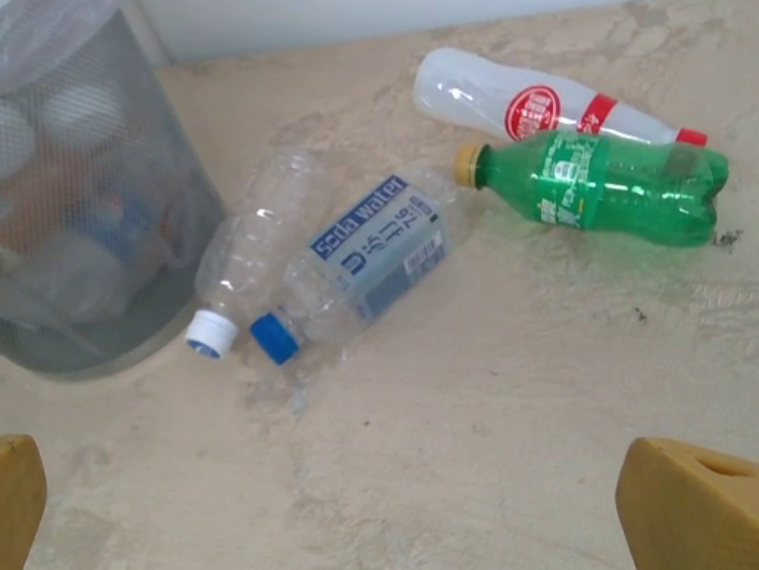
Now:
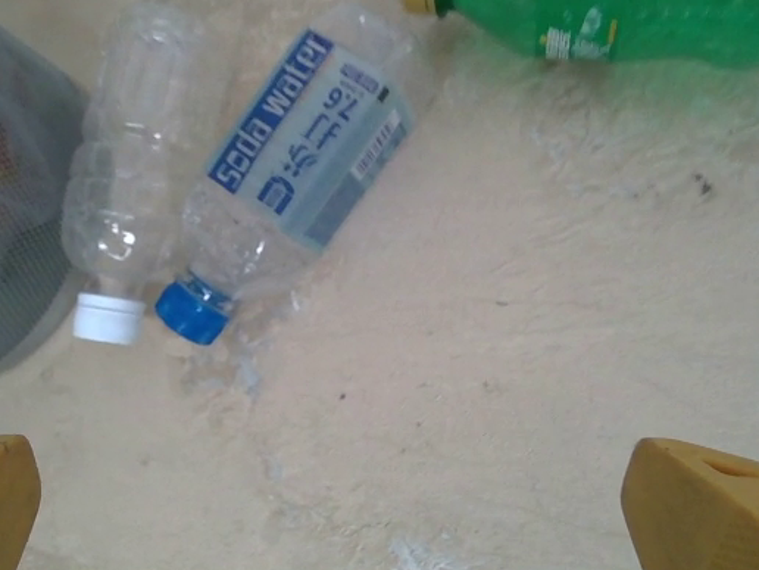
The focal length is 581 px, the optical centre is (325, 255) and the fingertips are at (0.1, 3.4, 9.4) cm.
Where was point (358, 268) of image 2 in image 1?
[394, 338]
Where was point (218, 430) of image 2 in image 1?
[265, 437]
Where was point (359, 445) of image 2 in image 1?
[372, 460]
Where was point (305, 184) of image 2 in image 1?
[374, 260]
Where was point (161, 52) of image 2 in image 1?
[294, 174]
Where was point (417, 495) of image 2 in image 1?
[410, 501]
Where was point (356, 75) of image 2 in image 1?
[419, 203]
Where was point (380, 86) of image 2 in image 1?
[432, 212]
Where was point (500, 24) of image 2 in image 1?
[514, 195]
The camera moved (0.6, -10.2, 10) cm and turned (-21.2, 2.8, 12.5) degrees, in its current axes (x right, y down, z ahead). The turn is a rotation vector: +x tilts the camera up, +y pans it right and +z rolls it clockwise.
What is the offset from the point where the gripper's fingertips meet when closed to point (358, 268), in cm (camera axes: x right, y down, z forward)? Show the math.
In image 1: (394, 338)
Lens distortion: small
Without the rotation = (394, 338) rotated by (21.2, -2.8, -12.5) degrees = (359, 108)
Parallax in y = 108 - 268 = -160 px
Pixels from centre = 108 - 255 = -147 px
Depth = (focal length * move down - pixels from centre * move ahead) / parallax = (581 * (-10.2) - (-147) * 10) / (-160) = (-5926.2 - (-1470)) / (-160) = -4456.2 / (-160) = 27.9 cm
Right of the camera = (x - centre x) * depth / focal length = (358 - 325) * 27.9 / 581 = 1.6 cm
Down from the camera = (y - centre y) * depth / focal length = (268 - 255) * 27.9 / 581 = 0.6 cm
From the fingertips = (right, down, depth) - fingertips = (1.6, 0.6, 27.9) - (0.1, 3.4, 9.4) = (1.5, -2.8, 18.5) cm
If I closed now, would that point be between the fingertips? no
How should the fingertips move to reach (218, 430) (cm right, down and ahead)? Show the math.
In image 1: (265, 437)
Lens distortion: small
Without the rotation = (265, 437) rotated by (21.2, -2.8, -12.5) degrees = (256, 230)
Parallax in y = 230 - 430 = -200 px
Pixels from centre = 230 - 255 = -25 px
Depth = (focal length * move down - pixels from centre * move ahead) / parallax = (581 * (-10.2) - (-25) * 10) / (-200) = (-5926.2 - (-250)) / (-200) = -5676.2 / (-200) = 28.4 cm
Right of the camera = (x - centre x) * depth / focal length = (218 - 325) * 28.4 / 581 = -5.2 cm
Down from the camera = (y - centre y) * depth / focal length = (430 - 255) * 28.4 / 581 = 8.6 cm
From the fingertips = (right, down, depth) - fingertips = (-5.2, 8.6, 28.4) - (0.1, 3.4, 9.4) = (-5.3, 5.2, 19.0) cm
If I closed now, would that point be between the fingertips? no
